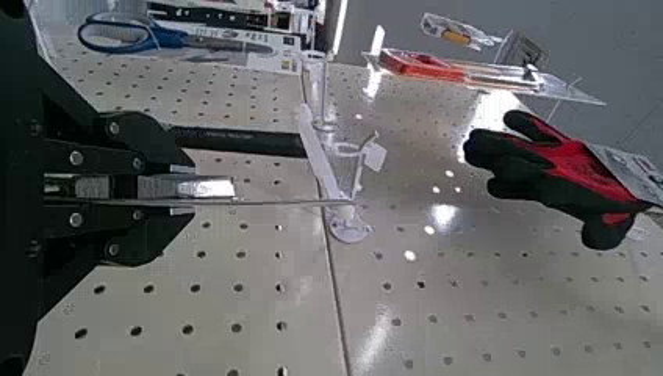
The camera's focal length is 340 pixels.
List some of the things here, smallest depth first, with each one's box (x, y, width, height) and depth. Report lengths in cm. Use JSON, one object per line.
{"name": "red and black glove", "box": [463, 111, 187, 140], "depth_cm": 25.4}
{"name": "blue-handled scissors", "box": [78, 13, 196, 40], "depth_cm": 31.1}
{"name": "clear plastic package", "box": [364, 49, 241, 56], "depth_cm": 37.1}
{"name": "red packaged tool", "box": [378, 49, 88, 34], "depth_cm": 37.8}
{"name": "clear plastic package", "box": [421, 13, 81, 37], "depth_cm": 52.2}

